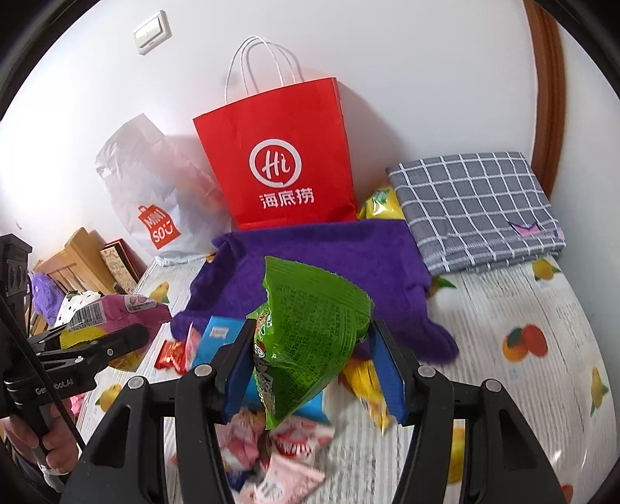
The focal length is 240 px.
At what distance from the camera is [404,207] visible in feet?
1.200

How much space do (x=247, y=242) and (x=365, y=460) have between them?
0.404 m

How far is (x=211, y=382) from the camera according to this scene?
0.069 metres

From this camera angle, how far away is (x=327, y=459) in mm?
179

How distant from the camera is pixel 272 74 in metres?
0.324

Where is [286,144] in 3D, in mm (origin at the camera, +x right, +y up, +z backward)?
(-43, 177, -324)

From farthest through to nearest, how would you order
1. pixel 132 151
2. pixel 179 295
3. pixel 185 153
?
pixel 185 153, pixel 179 295, pixel 132 151

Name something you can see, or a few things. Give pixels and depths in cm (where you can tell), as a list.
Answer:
- green snack packet [306, 341]: 9.2 cm
- folded grey checked cloth [477, 206]: 34.6 cm
- yellow packet [382, 204]: 40.0 cm
- fruit-print tablecloth [523, 349]

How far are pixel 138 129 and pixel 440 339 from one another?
551 mm

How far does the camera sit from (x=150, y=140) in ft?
1.003

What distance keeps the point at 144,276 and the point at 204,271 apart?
0.262m

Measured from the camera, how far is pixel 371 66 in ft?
0.994

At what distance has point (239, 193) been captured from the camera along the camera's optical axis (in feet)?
1.295

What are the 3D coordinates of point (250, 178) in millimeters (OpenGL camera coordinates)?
(-108, 142, -370)

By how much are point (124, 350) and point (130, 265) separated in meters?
0.782

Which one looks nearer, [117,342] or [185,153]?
[117,342]

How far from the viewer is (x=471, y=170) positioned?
1.195ft

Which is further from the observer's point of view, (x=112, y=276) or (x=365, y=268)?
(x=112, y=276)
